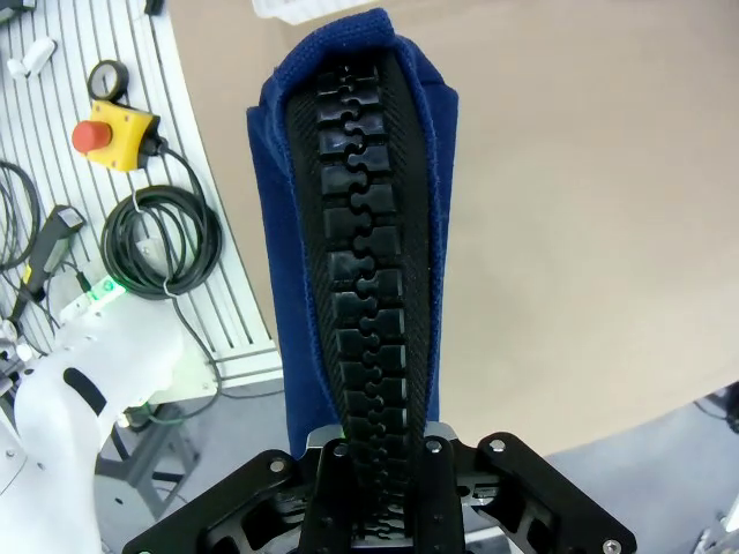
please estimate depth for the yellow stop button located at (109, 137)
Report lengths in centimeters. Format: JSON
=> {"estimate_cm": 39.8}
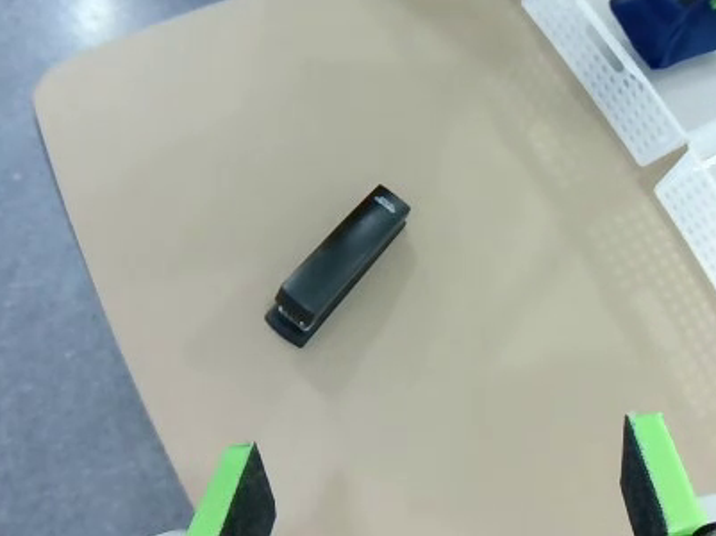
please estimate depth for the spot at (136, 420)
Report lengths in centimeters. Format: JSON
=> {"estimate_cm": 124.6}
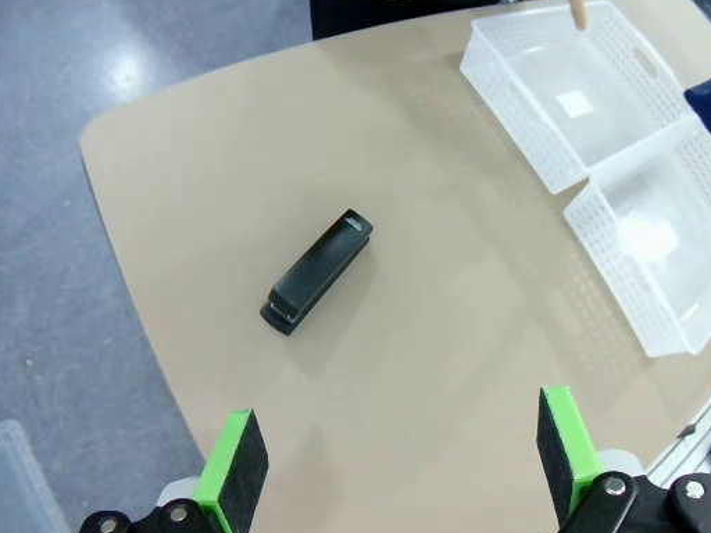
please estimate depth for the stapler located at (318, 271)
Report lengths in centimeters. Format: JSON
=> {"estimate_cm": 39.4}
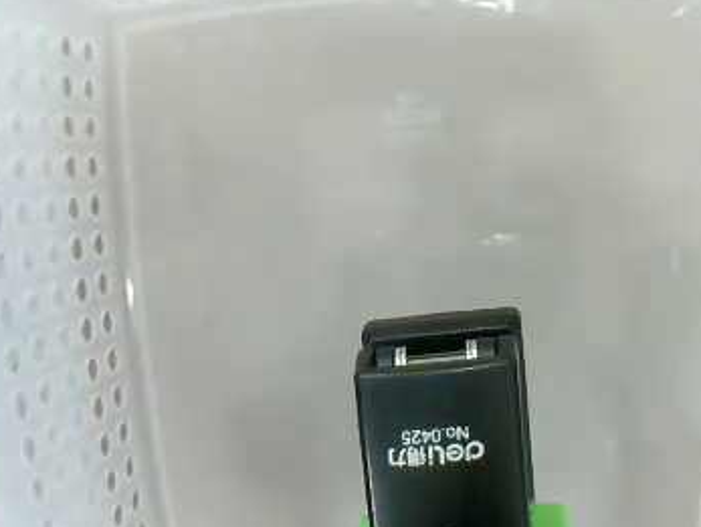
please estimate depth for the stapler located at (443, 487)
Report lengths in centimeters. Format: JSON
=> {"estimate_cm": 11.3}
